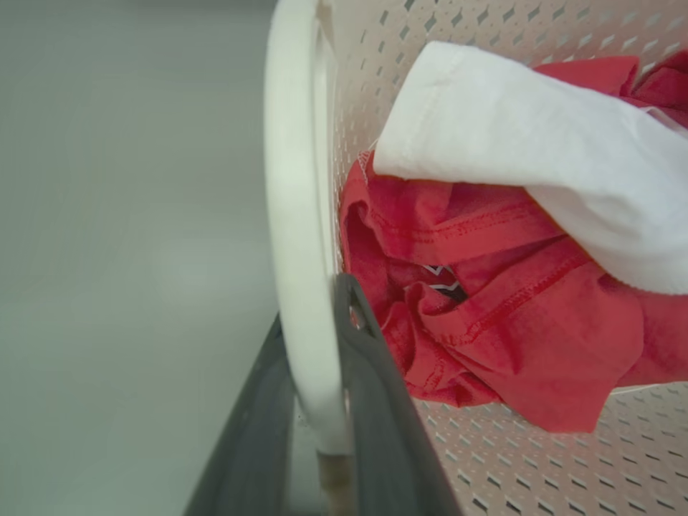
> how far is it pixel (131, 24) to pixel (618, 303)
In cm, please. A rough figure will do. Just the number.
43
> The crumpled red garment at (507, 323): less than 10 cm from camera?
nope
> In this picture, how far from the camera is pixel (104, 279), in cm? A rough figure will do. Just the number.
28
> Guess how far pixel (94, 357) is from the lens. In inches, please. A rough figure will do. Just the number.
11
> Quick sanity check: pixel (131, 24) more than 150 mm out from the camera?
yep
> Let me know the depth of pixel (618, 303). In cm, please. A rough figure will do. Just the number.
16
